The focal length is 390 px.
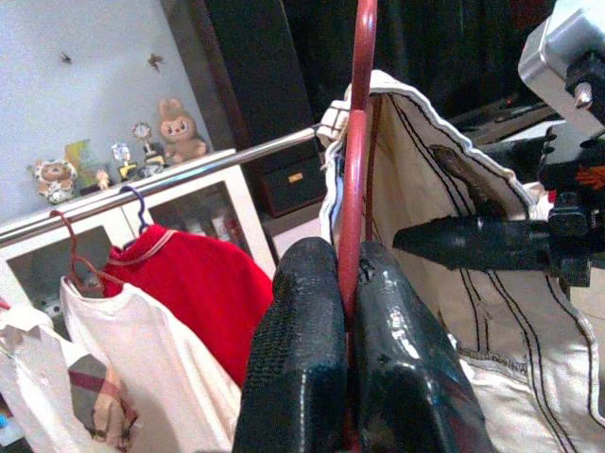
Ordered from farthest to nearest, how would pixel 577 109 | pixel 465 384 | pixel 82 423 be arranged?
pixel 82 423
pixel 577 109
pixel 465 384

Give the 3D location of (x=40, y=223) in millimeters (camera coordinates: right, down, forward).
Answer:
(-383, -4, 550)

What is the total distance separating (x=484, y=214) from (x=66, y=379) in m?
0.566

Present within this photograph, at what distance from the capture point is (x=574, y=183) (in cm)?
15.9

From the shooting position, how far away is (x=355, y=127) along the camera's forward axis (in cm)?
8.2

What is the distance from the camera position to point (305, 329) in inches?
2.36

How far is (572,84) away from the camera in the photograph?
0.129m

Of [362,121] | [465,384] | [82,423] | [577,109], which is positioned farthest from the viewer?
[82,423]

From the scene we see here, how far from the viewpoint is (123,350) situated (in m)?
0.591

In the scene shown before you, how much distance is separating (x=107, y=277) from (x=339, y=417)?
1.934ft

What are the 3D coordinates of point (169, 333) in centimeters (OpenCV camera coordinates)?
(-18.9, 15.2, 53.6)

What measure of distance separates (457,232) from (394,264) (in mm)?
110

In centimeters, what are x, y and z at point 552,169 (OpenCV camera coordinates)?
(10.5, -2.4, 16.0)

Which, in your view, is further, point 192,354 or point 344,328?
point 192,354

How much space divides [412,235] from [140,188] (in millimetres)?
521

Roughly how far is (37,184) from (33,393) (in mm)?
826

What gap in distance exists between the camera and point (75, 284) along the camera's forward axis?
617 millimetres

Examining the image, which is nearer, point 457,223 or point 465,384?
point 465,384

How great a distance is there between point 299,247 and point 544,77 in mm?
121

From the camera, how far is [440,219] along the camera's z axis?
180 millimetres

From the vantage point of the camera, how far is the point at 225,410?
54.8 cm

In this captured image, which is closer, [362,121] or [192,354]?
[362,121]

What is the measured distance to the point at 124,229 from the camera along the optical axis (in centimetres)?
100.0
